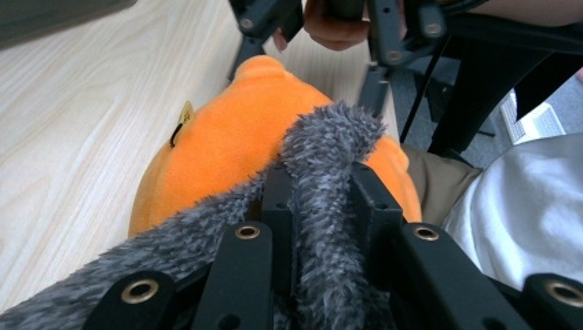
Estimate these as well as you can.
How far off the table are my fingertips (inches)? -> approximately 3.3 inches
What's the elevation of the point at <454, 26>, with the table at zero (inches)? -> approximately 1.7 inches
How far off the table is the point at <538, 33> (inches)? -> approximately 1.8 inches
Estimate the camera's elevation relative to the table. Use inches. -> approximately 7.0 inches
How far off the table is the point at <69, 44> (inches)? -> approximately 0.0 inches
